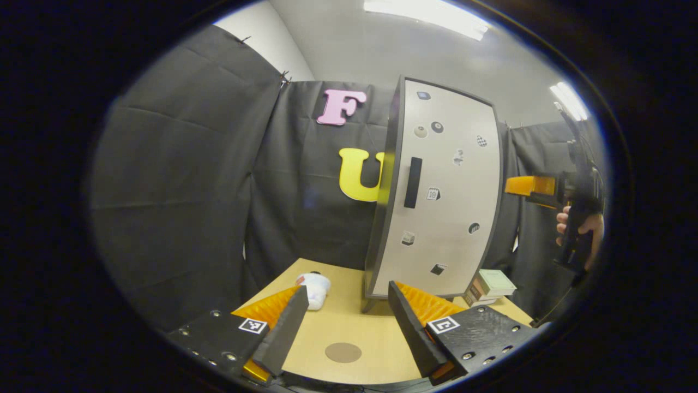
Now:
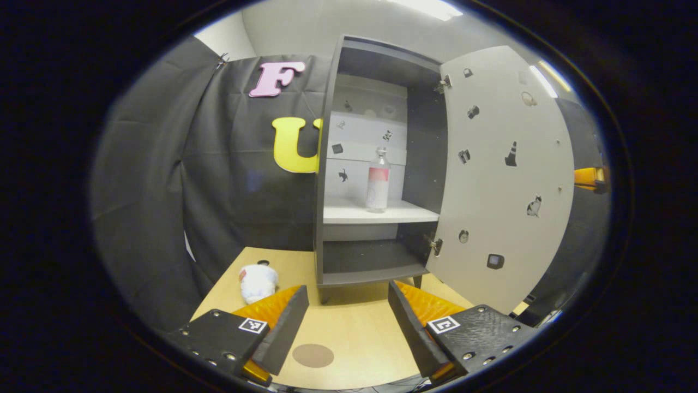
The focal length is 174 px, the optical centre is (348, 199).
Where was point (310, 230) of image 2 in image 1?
[363, 252]
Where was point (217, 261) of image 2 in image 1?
[270, 267]
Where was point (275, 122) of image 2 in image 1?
[341, 151]
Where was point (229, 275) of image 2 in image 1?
[281, 281]
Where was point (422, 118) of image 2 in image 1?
hidden
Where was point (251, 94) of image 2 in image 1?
[318, 120]
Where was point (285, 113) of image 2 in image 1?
[351, 144]
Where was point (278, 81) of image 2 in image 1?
[343, 110]
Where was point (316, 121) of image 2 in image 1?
[378, 154]
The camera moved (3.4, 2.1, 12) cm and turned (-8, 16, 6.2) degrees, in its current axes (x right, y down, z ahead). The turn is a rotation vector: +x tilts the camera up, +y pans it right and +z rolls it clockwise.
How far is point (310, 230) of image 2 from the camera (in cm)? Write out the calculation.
Match in image 1: (363, 252)
Lens distortion: too large to triangulate
Estimated depth ≈ 86.6 cm
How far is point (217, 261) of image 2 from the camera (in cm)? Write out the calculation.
Match in image 1: (270, 267)
Lens distortion: too large to triangulate
Estimated depth ≈ 75.8 cm
